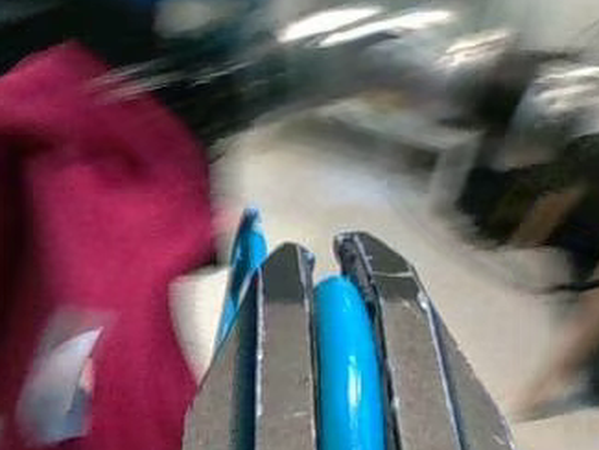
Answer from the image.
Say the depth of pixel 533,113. about 40.5 cm
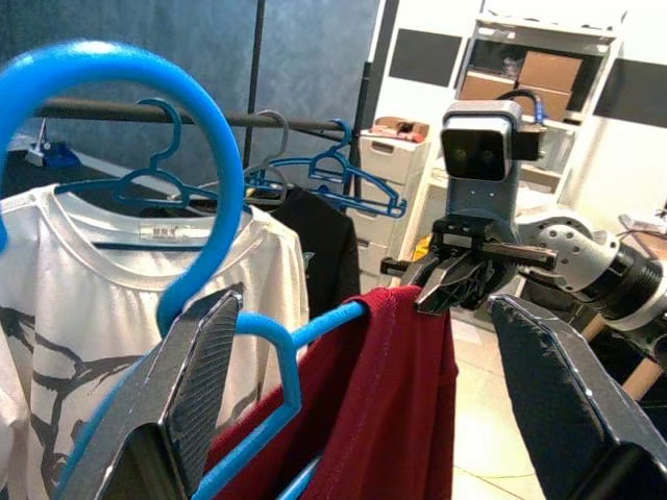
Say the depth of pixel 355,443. about 19.5 cm
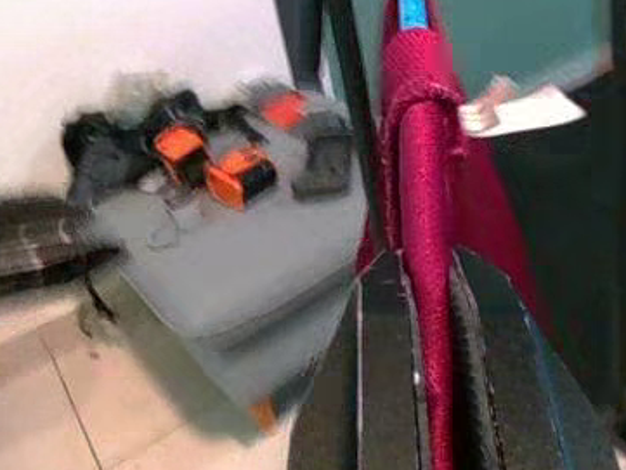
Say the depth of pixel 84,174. about 111.2 cm
